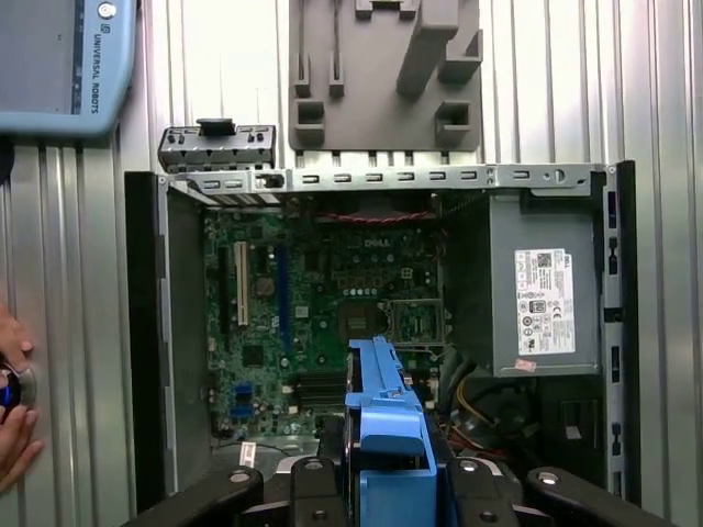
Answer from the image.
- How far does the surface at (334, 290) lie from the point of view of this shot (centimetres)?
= 45
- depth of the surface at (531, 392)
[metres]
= 0.47
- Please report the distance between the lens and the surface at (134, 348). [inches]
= 12
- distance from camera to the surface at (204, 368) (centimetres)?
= 44
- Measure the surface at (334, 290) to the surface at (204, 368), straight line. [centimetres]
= 15
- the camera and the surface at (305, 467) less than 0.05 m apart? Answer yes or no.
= No.
